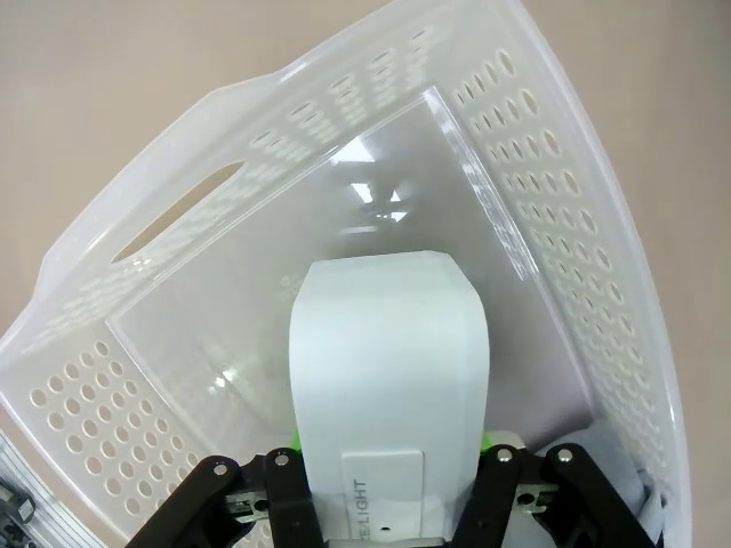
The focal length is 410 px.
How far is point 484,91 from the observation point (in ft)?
0.386

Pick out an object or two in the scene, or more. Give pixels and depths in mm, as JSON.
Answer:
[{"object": "bare basket floor", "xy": [230, 331], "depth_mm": 181}]

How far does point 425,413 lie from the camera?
0.295 feet

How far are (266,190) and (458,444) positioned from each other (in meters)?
0.122

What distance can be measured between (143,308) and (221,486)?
0.398 ft

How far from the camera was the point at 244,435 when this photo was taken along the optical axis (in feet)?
0.643

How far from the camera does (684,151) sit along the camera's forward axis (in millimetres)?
154

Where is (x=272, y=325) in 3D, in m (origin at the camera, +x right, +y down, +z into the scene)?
(-0.042, 0.019, 0.180)

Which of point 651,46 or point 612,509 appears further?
point 651,46

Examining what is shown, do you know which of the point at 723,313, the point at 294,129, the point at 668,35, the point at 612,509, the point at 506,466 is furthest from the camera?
the point at 723,313

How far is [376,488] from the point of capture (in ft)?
0.311

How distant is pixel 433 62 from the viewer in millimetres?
124

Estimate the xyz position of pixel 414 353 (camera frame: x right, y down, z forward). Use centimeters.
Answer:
(1.0, 1.5, 8.7)

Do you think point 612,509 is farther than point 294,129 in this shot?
No

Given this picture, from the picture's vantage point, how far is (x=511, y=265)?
17.1 centimetres

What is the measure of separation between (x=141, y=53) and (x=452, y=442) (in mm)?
199

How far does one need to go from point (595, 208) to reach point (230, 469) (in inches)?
4.79

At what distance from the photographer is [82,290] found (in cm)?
12.2
